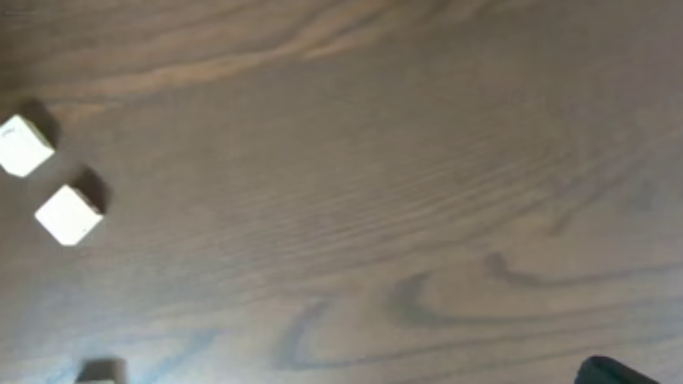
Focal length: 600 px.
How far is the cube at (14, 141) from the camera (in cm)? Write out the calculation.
True span: about 3.8 cm
Edges: (1, 125), (36, 168)
Apparent span = sqrt((36 - 1)^2 + (168 - 125)^2) = 55 px
Depth = focal length * true span / apparent span = 600 * 3.8 / 55 = 41.5 cm
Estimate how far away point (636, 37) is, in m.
0.468
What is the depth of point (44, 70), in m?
0.453
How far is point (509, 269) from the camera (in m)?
0.447
